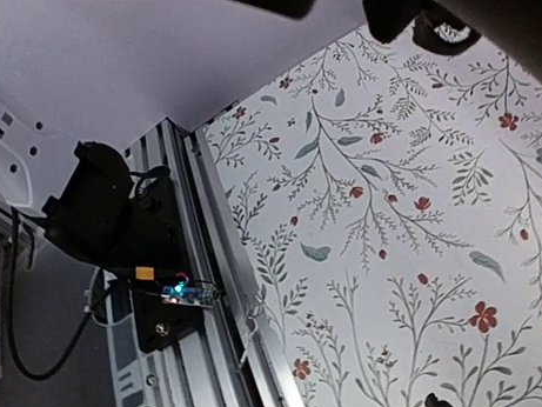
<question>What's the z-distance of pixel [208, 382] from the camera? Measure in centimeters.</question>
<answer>Maybe 29.2 cm.</answer>
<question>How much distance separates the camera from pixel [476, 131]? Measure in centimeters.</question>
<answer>It's roughly 29.3 cm from the lens.</answer>
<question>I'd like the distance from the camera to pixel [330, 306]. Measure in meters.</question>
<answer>Pixel [330, 306] sits about 0.278 m away.</answer>
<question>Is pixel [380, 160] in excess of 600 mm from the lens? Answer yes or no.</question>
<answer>No</answer>
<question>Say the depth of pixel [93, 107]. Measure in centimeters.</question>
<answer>Approximately 50.2 cm.</answer>
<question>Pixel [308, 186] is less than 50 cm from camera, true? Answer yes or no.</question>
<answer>Yes</answer>
